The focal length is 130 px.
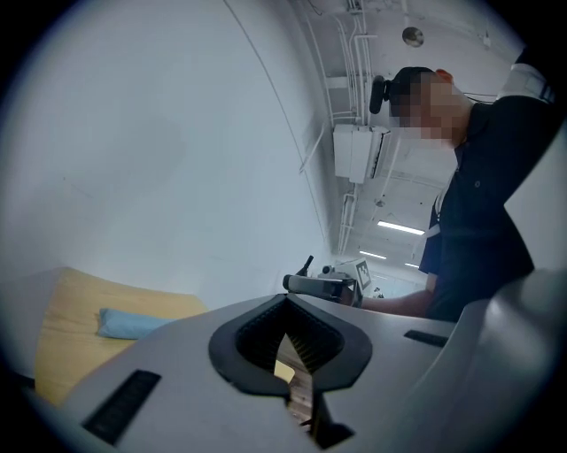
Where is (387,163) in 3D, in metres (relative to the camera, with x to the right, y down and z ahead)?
(1.978, -1.221, 2.017)

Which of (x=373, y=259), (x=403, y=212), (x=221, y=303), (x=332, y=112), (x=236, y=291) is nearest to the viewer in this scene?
(x=221, y=303)

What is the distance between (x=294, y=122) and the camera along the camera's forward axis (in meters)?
1.05

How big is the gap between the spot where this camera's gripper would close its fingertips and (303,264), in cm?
223.7

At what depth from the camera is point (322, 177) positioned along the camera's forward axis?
2.19 m

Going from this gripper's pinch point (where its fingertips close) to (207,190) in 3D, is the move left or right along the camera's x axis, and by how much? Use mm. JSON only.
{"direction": "left", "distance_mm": 365}

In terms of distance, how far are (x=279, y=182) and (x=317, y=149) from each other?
3.610ft

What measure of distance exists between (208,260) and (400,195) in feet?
13.27

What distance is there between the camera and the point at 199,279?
0.63m

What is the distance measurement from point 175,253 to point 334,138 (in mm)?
2079

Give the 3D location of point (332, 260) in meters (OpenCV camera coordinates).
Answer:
(2.417, 1.613, 6.207)

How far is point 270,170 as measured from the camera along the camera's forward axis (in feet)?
3.13

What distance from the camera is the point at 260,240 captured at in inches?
41.11

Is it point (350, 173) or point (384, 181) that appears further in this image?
point (384, 181)

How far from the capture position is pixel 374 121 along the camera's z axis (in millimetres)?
1493

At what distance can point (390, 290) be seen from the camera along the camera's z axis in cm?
471.3

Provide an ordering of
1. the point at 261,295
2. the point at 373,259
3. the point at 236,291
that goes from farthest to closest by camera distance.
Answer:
the point at 373,259
the point at 261,295
the point at 236,291

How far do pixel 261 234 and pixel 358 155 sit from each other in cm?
177.0

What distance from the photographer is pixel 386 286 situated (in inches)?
190.34

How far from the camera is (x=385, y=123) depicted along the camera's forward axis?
142.5cm

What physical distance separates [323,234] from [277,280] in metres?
2.05

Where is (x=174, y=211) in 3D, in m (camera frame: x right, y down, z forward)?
(-0.447, -0.069, 0.467)

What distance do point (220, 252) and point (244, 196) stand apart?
1.201 feet

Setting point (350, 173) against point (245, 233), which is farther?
point (350, 173)

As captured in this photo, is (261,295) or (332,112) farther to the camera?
(332,112)

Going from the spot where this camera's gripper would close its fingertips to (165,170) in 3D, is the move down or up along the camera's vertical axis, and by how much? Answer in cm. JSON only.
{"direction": "up", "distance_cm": 27.2}

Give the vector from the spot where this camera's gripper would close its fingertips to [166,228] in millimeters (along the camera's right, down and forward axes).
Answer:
(-483, -49, 340)
